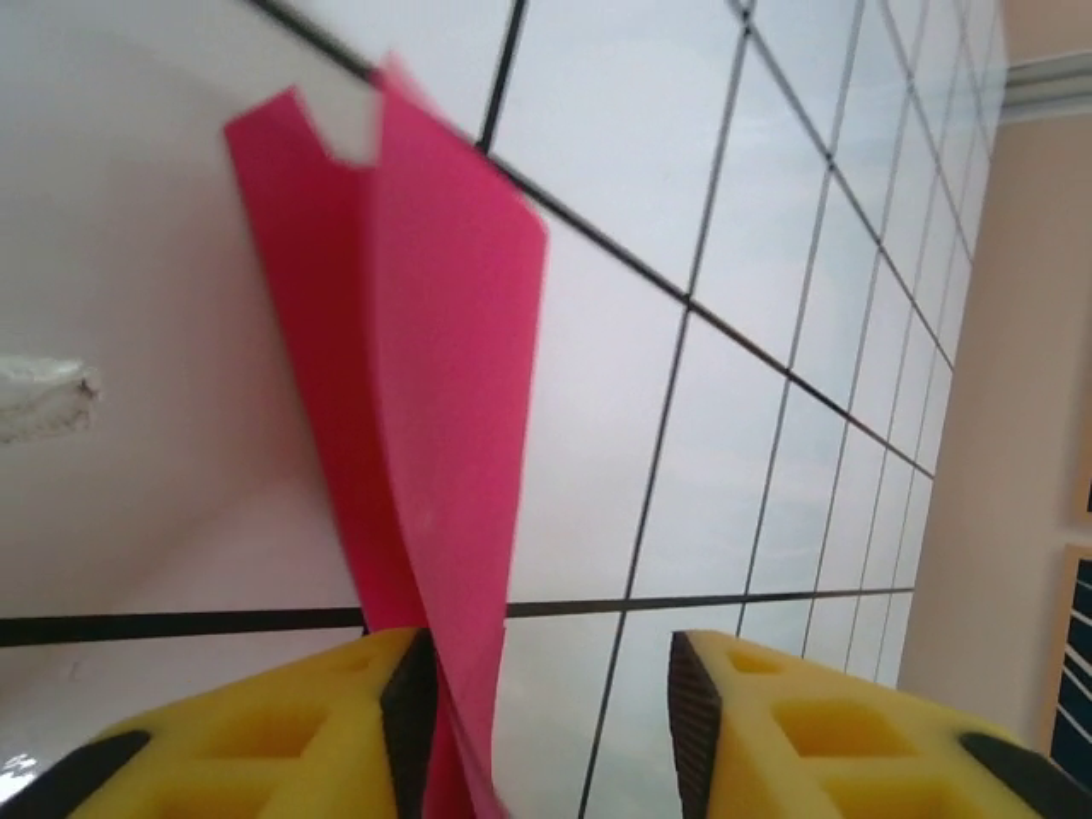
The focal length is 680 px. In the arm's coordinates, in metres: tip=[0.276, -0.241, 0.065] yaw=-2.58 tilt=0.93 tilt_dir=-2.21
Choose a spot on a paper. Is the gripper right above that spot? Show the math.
Paper: pixel (403, 265)
Where the gripper would land: (323, 563)
Error right in the image ~ 0.018 m
Error up in the image ~ 0.056 m
Image right, in the arm's axes = (cos(yaw), sin(yaw)) = (cos(-2.58), sin(-2.58)) = (-0.846, -0.533)
Image up, in the arm's axes = (-sin(yaw), cos(yaw)) = (0.533, -0.846)
Move = error right * image right + error up * image up = 0.018 * (-0.846, -0.533) + 0.056 * (0.533, -0.846) = (0.015, -0.057) m
New position = tip + move = (0.276, -0.241) + (0.015, -0.057) = (0.291, -0.298) m
Distance to move = sqrt(0.015**2 + (-0.057)**2) = 0.059 m
Lined up (within 0.02 m)? 0.059 >= 0.02, so no
